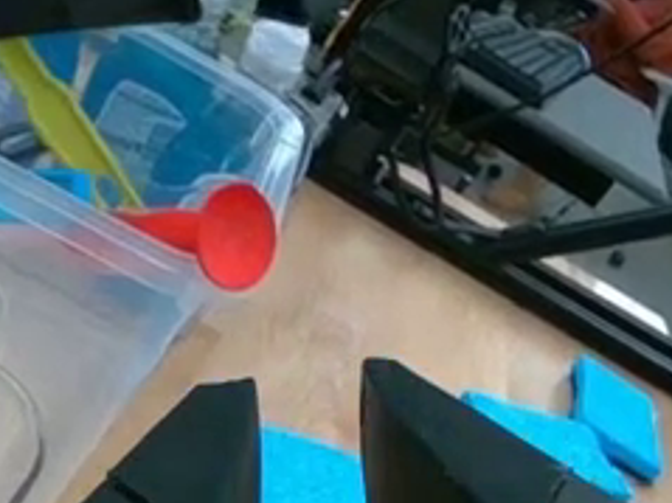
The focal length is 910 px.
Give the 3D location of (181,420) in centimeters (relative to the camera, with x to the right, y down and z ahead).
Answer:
(-1.5, 1.6, 8.8)

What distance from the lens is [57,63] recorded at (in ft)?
1.409

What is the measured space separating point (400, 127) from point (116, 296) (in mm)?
545

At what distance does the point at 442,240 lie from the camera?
30.89 inches

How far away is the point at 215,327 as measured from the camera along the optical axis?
0.518m

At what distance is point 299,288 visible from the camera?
611 mm

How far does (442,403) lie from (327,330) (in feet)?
1.614

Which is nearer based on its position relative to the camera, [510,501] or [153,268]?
[510,501]

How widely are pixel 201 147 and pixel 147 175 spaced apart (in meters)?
0.036

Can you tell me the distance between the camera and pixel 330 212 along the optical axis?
2.449 feet

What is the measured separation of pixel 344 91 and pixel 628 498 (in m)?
0.394

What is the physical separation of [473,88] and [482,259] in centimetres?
40.1

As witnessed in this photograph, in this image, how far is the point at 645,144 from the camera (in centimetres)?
130.6

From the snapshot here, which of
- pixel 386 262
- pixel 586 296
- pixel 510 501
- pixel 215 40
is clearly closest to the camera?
pixel 510 501

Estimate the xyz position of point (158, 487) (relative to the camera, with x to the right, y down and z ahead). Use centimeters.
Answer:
(-1.5, 1.9, 7.3)

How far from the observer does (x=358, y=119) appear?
0.779 m

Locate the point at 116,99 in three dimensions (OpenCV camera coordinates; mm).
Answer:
(-108, -74, 434)

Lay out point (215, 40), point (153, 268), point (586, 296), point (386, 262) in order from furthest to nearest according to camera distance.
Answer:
point (586, 296) → point (386, 262) → point (215, 40) → point (153, 268)

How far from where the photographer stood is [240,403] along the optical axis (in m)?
0.093

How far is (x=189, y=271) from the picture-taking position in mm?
250

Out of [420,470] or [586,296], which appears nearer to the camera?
[420,470]

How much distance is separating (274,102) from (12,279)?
0.178 metres
